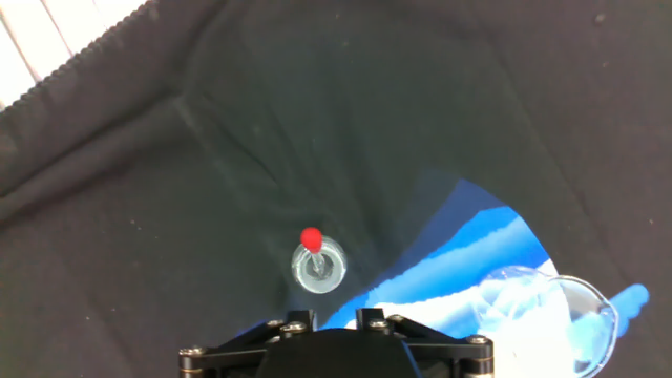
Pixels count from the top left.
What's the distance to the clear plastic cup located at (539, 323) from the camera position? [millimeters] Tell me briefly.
The clear plastic cup located at (539, 323) sits 448 mm from the camera.
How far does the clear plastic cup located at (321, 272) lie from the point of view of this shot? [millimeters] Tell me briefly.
The clear plastic cup located at (321, 272) is at a depth of 372 mm.
